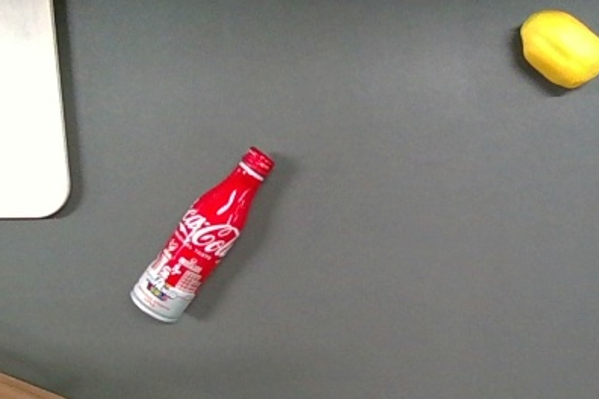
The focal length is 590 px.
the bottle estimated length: 7.3 inches.
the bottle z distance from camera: 21.0 inches.
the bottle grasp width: 2.0 inches.
